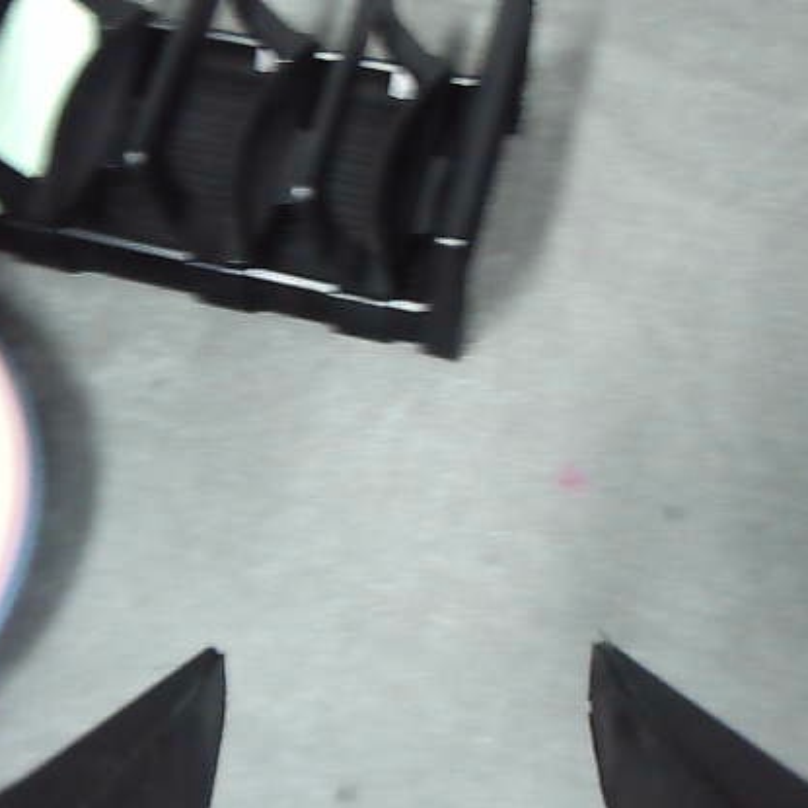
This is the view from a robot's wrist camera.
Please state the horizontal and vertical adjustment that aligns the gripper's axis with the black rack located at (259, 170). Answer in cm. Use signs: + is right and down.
[-5.5, -5.5]
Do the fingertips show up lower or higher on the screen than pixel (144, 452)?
lower
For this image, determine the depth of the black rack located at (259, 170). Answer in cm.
33.4
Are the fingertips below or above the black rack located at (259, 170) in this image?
below
